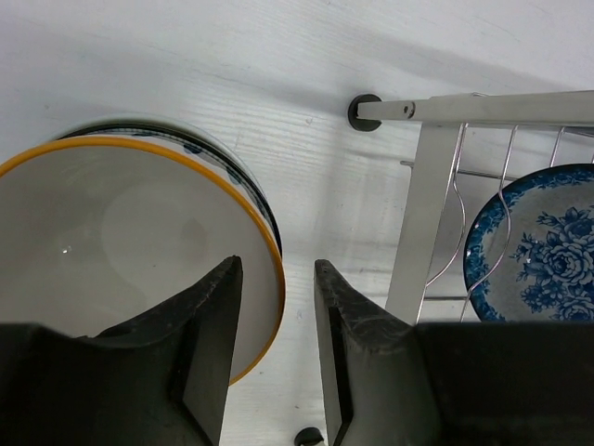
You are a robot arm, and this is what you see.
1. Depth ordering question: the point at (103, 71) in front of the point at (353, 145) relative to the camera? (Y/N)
Y.
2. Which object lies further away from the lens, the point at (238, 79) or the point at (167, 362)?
The point at (238, 79).
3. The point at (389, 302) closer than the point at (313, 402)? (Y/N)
Y.
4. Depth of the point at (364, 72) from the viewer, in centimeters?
Roughly 22.9 centimetres.
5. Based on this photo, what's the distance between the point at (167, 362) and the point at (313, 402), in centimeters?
Roughly 25.4 centimetres.
